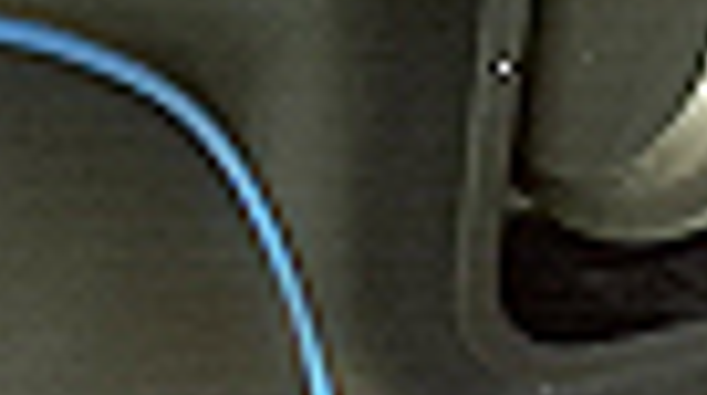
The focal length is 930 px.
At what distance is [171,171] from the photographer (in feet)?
0.608

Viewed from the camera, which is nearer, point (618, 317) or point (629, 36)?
point (629, 36)

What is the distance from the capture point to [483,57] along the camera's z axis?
0.172 metres

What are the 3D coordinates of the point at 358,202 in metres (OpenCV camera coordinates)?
(0.002, 0.001, 0.201)

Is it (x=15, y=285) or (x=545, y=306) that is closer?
(x=15, y=285)

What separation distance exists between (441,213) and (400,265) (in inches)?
0.76

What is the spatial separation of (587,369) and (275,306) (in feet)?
0.250

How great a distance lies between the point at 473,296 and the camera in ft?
0.643

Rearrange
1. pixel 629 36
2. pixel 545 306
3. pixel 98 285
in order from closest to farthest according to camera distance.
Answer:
pixel 629 36 → pixel 98 285 → pixel 545 306

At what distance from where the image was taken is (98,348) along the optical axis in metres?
0.189

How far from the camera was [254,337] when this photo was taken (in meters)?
0.204

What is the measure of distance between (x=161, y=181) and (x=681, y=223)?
0.319 ft

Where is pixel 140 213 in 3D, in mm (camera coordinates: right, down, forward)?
(-39, 3, 185)

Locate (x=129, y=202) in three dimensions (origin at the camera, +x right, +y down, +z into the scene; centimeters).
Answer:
(-4.0, 0.1, 18.3)

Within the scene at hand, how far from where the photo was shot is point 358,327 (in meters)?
0.212

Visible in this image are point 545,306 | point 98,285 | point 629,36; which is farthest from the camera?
point 545,306

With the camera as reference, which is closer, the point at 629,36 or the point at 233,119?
the point at 629,36

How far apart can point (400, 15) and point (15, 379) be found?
0.319 feet

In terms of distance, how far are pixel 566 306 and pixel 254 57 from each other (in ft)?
0.328

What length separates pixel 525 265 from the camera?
0.787 ft

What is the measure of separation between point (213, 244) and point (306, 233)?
0.064 ft

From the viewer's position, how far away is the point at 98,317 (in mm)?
187

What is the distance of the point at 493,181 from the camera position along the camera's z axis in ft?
0.604
